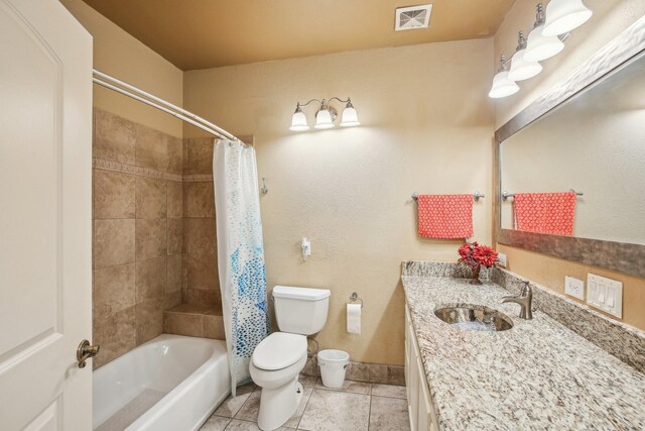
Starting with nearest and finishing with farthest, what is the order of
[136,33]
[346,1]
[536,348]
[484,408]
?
[484,408]
[536,348]
[346,1]
[136,33]

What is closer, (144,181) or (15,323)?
(15,323)

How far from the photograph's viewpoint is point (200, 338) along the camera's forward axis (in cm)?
221

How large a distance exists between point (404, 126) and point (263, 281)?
1649 mm

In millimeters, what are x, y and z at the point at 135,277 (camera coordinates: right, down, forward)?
(-1377, 453, 2035)

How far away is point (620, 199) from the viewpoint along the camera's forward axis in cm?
97

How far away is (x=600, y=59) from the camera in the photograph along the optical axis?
1.03 meters

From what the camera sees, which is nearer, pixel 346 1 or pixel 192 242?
pixel 346 1

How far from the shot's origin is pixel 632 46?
90 cm

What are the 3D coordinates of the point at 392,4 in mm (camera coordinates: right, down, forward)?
(436, -1311, 1719)

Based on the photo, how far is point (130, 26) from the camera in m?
1.95

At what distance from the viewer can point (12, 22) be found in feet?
2.32

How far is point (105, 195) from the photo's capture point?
5.95 ft

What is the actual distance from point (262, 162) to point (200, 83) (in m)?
0.96

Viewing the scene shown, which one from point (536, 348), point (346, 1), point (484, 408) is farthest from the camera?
point (346, 1)

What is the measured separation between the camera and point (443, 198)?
2.05m

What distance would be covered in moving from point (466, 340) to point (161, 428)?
1555 millimetres

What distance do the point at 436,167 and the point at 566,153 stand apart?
2.93 feet

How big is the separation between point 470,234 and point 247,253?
1678 millimetres

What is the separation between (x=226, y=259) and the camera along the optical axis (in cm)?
199

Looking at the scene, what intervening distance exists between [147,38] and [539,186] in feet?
9.21

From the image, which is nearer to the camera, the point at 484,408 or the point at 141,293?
the point at 484,408

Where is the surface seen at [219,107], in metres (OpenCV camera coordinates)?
(-0.93, -0.97, 2.49)
